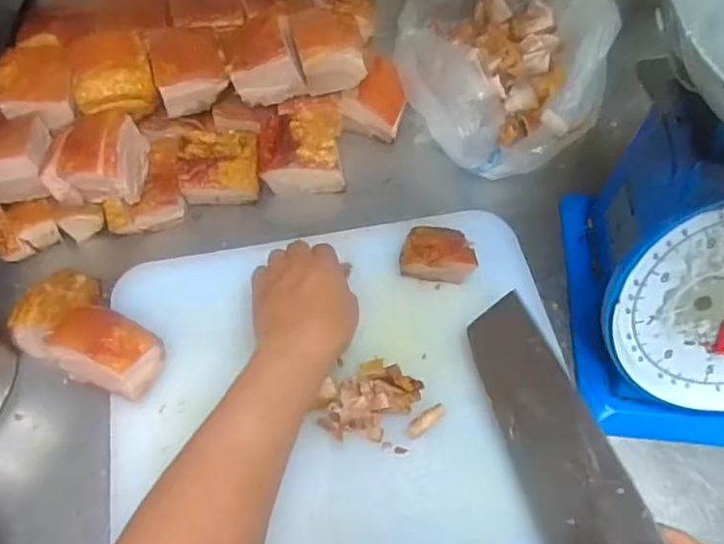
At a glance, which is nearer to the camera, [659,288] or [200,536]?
[200,536]

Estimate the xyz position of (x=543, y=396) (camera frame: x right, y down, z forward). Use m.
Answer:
(0.141, 0.097, 0.465)

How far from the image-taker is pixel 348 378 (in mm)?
520

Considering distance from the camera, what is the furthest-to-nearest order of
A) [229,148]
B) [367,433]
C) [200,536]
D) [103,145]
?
1. [229,148]
2. [103,145]
3. [367,433]
4. [200,536]

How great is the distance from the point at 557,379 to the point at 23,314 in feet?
1.44

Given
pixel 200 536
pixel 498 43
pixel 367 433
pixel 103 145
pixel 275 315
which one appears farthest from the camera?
pixel 498 43

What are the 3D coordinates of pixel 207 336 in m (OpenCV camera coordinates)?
(-0.138, 0.057, 0.531)

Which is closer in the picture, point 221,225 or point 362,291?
point 362,291

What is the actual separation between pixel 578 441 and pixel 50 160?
0.52 metres

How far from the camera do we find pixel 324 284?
1.583 ft

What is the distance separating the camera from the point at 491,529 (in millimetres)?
462

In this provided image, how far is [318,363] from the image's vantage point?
0.44m

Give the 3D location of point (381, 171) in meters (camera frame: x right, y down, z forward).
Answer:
(0.023, -0.117, 0.691)

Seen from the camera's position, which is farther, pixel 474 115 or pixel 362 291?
pixel 474 115

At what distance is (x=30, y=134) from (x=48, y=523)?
13.56 inches

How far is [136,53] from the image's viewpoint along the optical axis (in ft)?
1.99

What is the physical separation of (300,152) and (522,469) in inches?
14.46

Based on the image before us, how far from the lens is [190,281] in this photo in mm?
547

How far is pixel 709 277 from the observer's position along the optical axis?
45.9 centimetres

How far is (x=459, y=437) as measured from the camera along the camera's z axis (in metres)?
0.49

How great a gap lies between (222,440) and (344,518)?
153mm

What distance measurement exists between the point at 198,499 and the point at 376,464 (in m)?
0.19

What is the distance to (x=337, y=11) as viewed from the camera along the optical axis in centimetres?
64.4
